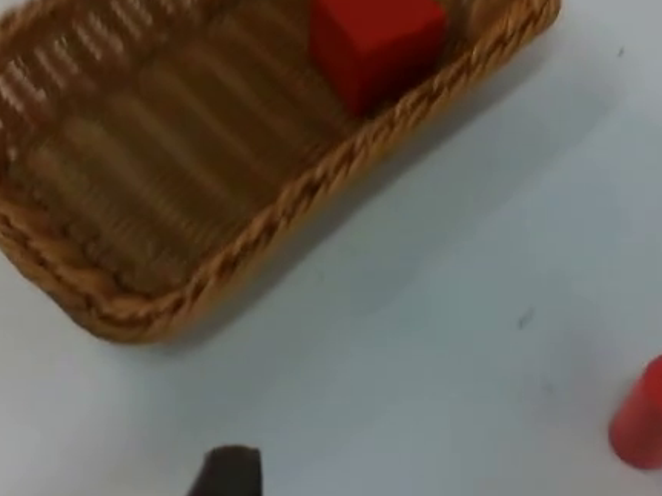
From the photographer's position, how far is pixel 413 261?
46.6cm

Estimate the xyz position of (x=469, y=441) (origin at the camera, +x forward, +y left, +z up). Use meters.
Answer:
(0.419, -0.061, -0.086)

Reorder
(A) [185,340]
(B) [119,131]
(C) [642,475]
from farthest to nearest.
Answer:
(B) [119,131] > (A) [185,340] > (C) [642,475]

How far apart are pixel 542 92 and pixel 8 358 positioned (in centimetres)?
31.3

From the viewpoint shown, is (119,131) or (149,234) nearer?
(149,234)

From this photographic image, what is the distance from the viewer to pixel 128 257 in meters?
0.453

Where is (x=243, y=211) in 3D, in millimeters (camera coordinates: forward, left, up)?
(466, 44, 19)

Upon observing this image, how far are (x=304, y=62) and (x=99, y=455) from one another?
23.7 cm

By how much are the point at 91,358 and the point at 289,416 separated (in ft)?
0.327

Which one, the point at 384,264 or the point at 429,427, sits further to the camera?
the point at 384,264

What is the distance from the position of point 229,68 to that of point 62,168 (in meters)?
0.107

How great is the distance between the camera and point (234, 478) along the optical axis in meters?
0.101

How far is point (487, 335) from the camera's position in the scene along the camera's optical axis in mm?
445

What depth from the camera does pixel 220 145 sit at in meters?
0.488

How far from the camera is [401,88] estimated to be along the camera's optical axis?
493 mm

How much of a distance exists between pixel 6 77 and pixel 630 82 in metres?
0.331

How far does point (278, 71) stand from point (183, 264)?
12.9cm

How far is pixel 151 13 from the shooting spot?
511 mm

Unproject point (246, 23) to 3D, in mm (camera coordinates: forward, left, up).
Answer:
(532, 48, 128)

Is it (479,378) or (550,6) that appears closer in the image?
(479,378)

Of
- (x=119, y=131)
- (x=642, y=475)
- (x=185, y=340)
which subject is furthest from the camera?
(x=119, y=131)

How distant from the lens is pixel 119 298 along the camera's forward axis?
0.408 m

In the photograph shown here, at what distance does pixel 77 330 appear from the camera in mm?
448
